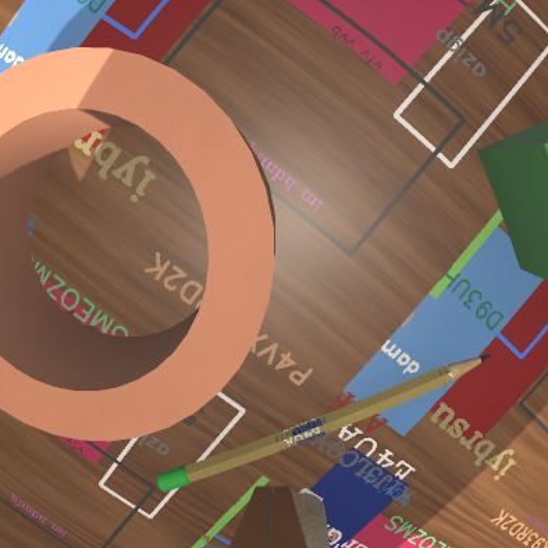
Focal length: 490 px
For the fingers to point straight at the roll of tape at pixel (4, 284), how much horizontal and vertical travel is needed, in cm? No need to be exact.
=> It needs 9 cm left and 8 cm up.
For the fingers to point straight at the spot at pixel (502, 281), how much horizontal and vertical travel is needed, in cm? No need to be exact.
=> It needs 9 cm right and 8 cm up.
To center the gripper on the pencil at pixel (317, 426), go left or right?
=> I'd say right.
Approach-axis distance from fingertips to the pencil at pixel (317, 426), please. (in cm) No need to be exact.
=> 1 cm from the fingertips.
Could you estimate how far the roll of tape at pixel (4, 284) is from the camera, in cm? No need to be exact.
=> Depth: 14 cm.
distance camera the spot at pixel (502, 281)
(in cm) No need to be exact.
=> Estimated at 17 cm.
